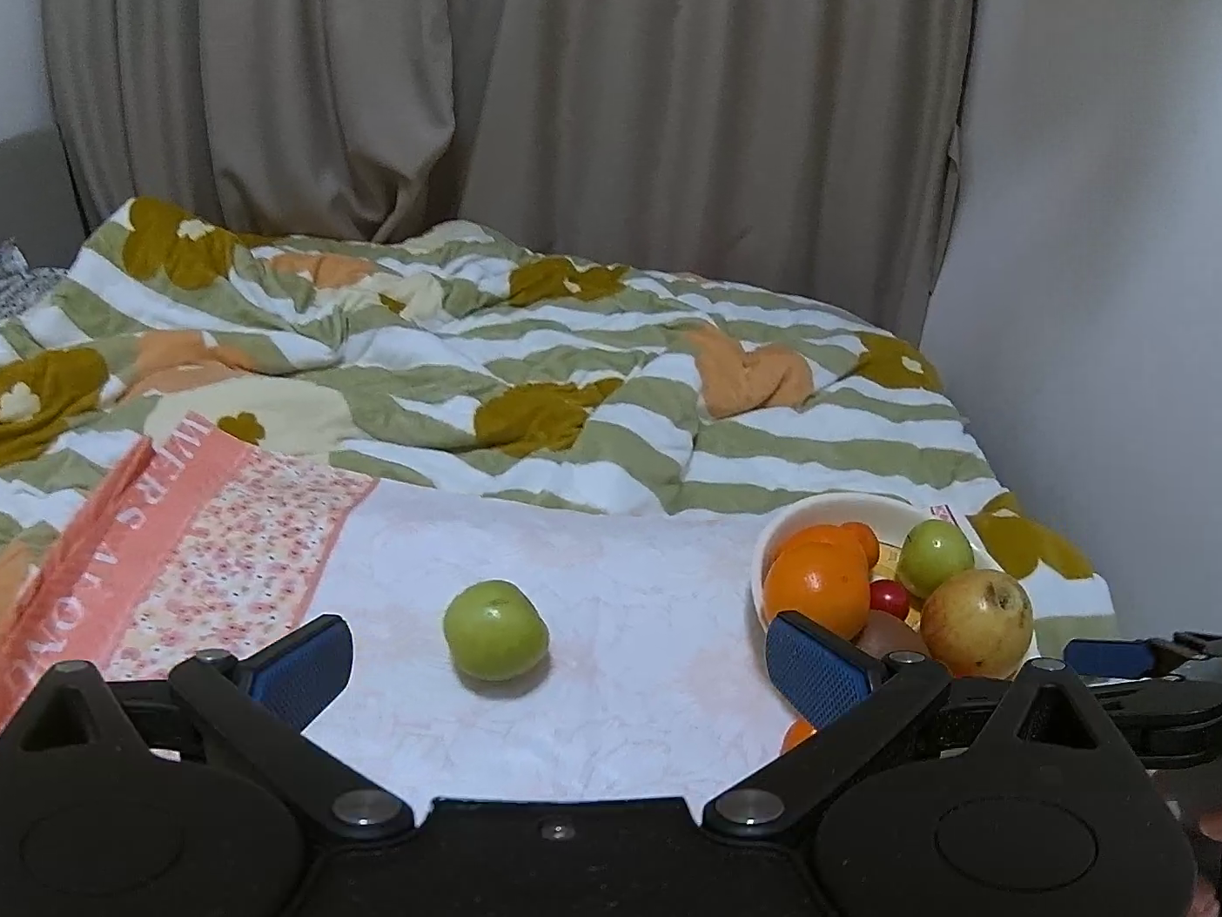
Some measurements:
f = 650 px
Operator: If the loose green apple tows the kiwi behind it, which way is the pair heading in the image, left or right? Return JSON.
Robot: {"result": "left"}
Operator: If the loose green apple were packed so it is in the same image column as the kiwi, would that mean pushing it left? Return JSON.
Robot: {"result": "no"}
